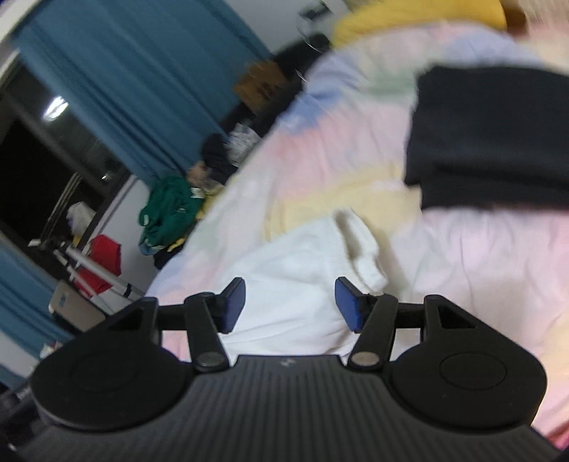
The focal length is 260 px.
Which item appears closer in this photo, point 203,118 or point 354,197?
point 354,197

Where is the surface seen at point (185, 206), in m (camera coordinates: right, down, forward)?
(-0.605, -0.101, 1.451)

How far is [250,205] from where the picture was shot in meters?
0.647

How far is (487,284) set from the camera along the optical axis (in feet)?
0.738

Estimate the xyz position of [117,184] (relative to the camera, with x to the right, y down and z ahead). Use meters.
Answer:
(-1.287, -0.294, 1.663)

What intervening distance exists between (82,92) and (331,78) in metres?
1.679

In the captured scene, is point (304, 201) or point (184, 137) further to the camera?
point (184, 137)

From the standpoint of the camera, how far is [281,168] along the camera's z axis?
0.662 metres

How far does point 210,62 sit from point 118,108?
0.790 m

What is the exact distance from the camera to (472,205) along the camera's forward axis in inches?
11.40

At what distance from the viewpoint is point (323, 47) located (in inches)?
53.52

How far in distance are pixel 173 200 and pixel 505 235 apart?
5.175 ft

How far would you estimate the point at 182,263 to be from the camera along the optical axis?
68.0cm

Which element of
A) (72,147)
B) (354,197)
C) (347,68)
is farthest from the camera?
(72,147)

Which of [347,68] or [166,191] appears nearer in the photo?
[347,68]

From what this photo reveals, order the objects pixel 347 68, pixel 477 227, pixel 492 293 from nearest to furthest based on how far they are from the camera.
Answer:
pixel 492 293 < pixel 477 227 < pixel 347 68

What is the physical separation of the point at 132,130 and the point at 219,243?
57.34 inches

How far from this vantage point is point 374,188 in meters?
0.436

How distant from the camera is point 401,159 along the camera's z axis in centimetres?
42.7

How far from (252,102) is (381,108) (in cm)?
142.0

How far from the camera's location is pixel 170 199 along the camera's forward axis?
147.9cm

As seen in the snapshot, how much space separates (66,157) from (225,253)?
188.1 cm

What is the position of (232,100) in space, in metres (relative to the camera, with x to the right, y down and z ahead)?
(-0.464, -0.979, 1.911)
